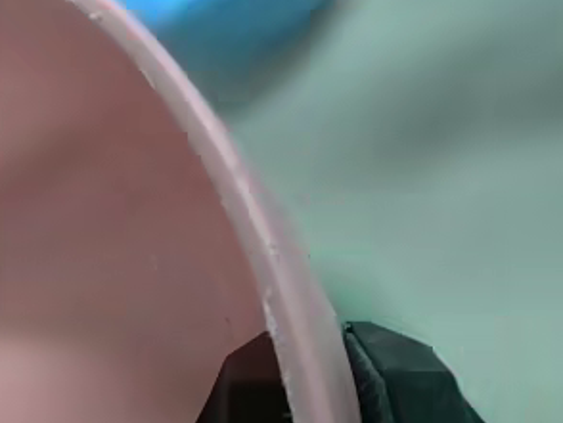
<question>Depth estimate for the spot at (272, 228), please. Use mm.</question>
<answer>66 millimeters</answer>
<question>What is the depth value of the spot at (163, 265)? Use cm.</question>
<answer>11.0 centimeters</answer>
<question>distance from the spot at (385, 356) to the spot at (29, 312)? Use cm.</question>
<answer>7.8 centimeters</answer>
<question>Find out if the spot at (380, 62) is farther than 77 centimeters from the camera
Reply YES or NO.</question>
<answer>NO</answer>
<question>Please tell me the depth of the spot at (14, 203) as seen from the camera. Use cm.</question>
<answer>12.1 centimeters</answer>
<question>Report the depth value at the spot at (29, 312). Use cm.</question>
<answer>13.0 centimeters</answer>
